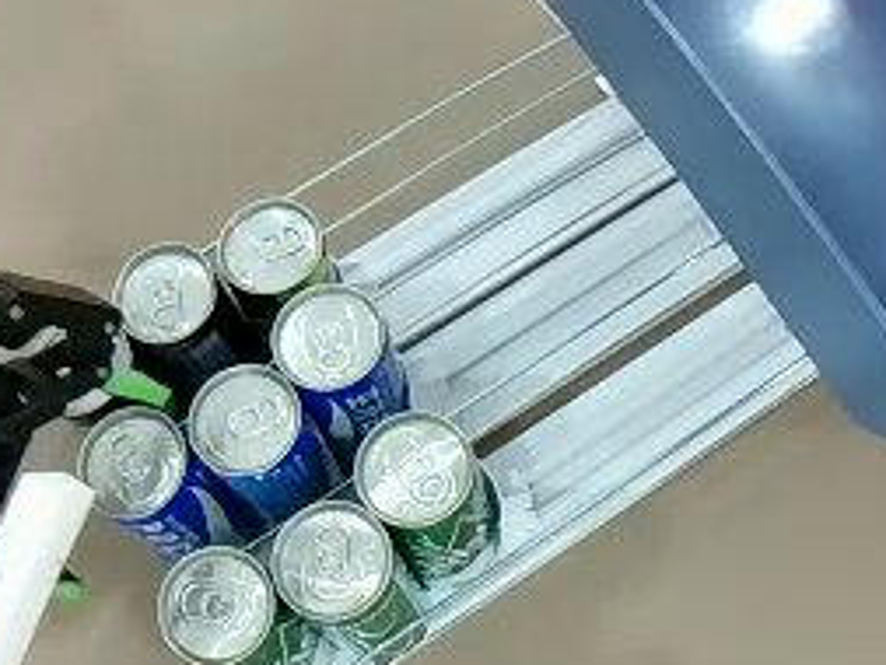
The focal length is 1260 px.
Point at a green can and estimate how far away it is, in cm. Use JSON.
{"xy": [337, 579], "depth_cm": 51.6}
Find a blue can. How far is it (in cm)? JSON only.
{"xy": [253, 435], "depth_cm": 54.0}
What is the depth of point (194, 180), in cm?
74.7
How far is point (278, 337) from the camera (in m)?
0.559
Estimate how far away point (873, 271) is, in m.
0.508
